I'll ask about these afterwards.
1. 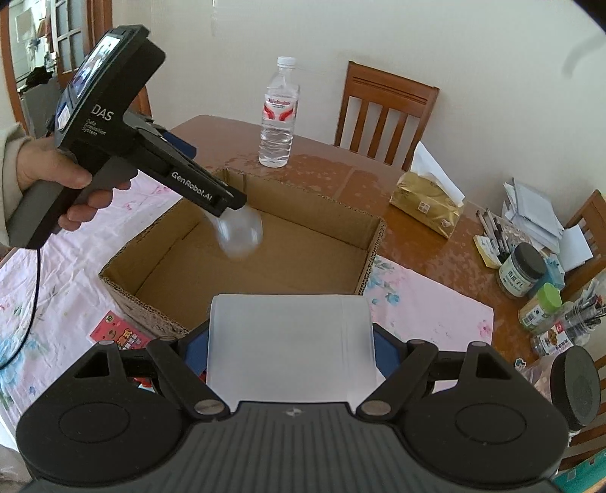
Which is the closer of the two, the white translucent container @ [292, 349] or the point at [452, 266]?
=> The white translucent container @ [292, 349].
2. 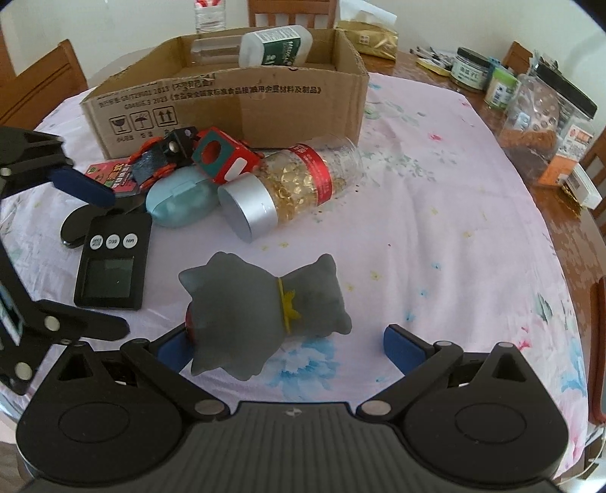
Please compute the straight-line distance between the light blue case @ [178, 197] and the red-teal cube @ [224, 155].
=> About 43 mm.
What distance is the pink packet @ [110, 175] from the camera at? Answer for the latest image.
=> About 208 mm.
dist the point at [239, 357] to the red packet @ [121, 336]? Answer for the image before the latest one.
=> About 246 mm.
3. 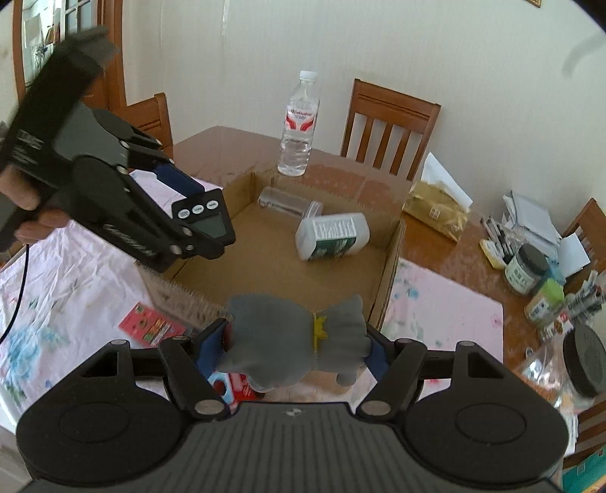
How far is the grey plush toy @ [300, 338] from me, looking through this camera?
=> About 120 mm.
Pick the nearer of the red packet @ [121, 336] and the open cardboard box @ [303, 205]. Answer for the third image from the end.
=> The red packet.
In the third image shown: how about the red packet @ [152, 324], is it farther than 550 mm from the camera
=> No.
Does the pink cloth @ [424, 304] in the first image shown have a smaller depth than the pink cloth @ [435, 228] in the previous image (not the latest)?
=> No.
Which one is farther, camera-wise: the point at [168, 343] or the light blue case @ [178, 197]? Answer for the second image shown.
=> The light blue case @ [178, 197].
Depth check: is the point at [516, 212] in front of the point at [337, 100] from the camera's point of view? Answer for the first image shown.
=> Yes.
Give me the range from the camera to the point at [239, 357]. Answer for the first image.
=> About 112 mm.
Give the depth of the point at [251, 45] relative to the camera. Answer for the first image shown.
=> About 1042 mm.
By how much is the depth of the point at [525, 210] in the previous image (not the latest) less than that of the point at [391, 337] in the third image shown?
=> 115 mm.
